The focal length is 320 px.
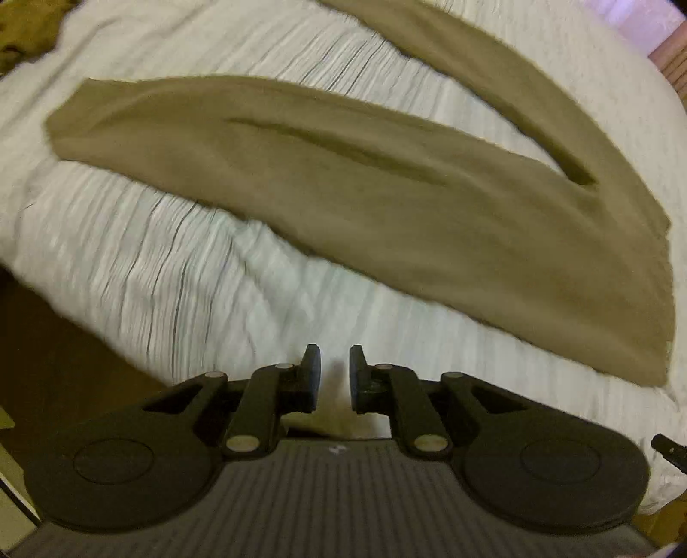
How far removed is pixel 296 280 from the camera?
8.48 inches

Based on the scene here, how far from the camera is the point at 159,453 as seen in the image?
0.172 feet

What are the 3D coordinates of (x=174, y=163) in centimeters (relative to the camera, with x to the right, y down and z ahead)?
(-13.2, -9.6, 22.4)

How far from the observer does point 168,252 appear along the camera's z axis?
0.208 metres

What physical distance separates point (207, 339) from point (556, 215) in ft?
1.040

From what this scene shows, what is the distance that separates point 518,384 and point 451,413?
17.8cm

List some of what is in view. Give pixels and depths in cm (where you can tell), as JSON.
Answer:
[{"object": "dark floor", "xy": [56, 365]}, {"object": "white ribbed bedspread", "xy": [180, 274], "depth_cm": 20.5}]

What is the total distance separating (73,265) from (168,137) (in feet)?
0.445

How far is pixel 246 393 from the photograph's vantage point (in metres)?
0.083

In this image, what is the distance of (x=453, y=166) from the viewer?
9.70 inches

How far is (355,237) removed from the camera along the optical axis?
0.738 ft

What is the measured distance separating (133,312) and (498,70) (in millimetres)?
485

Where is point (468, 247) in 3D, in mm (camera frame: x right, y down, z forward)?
(101, -27, 232)

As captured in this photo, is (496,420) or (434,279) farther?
(434,279)

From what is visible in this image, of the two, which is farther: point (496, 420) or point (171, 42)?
point (171, 42)

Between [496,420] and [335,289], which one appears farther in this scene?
[335,289]

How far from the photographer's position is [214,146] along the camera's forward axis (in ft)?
0.759

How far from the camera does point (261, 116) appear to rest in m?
0.243
